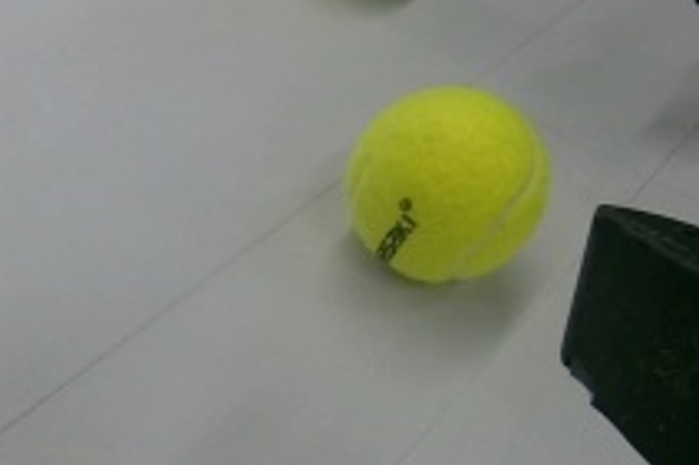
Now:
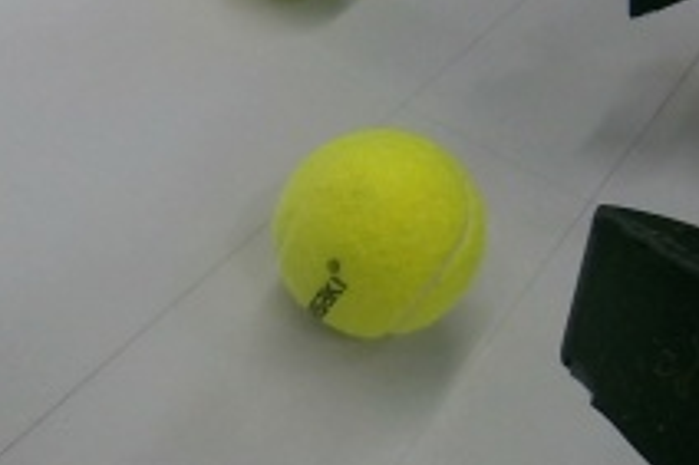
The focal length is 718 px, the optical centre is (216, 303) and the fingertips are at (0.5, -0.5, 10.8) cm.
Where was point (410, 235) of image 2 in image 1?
[479, 177]
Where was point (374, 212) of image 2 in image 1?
[446, 155]
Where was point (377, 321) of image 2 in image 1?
[442, 263]
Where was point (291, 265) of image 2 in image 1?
[364, 207]
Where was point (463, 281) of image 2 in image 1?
[527, 228]
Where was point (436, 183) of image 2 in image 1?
[505, 130]
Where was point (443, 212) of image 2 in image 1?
[510, 158]
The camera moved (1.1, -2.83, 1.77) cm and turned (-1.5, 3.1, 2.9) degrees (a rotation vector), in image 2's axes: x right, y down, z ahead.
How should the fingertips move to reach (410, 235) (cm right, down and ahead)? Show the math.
In image 1: (479, 177)
Lens distortion: small
With the camera's turn undone = (479, 177) rotated by (1.5, -3.1, -2.9) degrees = (430, 148)
Parallax in y = 148 − 235 = -87 px
Pixels from centre = 148 − 303 = -155 px
Depth = (focal length × move down − pixels from centre × move ahead) / parallax = (718 × (-2.83) − (-155) × 1.77) / (-87) = (-2031.94 − (-274.35)) / (-87) = -1757.59 / (-87) = 20.2 cm
Right of the camera = (x − centre x) × depth / focal length = (410 − 216) × 20.2 / 718 = 5.5 cm
Down from the camera = (y − centre y) × depth / focal length = (235 − 303) × 20.2 / 718 = -1.9 cm
Offset = (right, down, depth) − fingertips = (5.5, -1.9, 20.2) − (0.5, -0.5, 10.8) = (5.0, -1.4, 9.4) cm
If I closed now, would that point be between the fingertips? no
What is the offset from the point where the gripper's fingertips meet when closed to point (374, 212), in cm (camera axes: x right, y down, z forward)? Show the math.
In image 1: (446, 155)
Lens distortion: small
With the camera's turn undone = (446, 155) rotated by (1.5, -3.1, -2.9) degrees = (397, 127)
Parallax in y = 127 − 212 = -85 px
Pixels from centre = 127 − 303 = -176 px
Depth = (focal length × move down − pixels from centre × move ahead) / parallax = (718 × (-2.83) − (-176) × 1.77) / (-85) = (-2031.94 − (-311.52)) / (-85) = -1720.42 / (-85) = 20.2 cm
Right of the camera = (x − centre x) × depth / focal length = (374 − 216) × 20.2 / 718 = 4.4 cm
Down from the camera = (y − centre y) × depth / focal length = (212 − 303) × 20.2 / 718 = -2.6 cm
Offset = (right, down, depth) − fingertips = (4.4, -2.6, 20.2) − (0.5, -0.5, 10.8) = (3.9, -2.1, 9.4) cm
If I closed now, would that point be between the fingertips? no
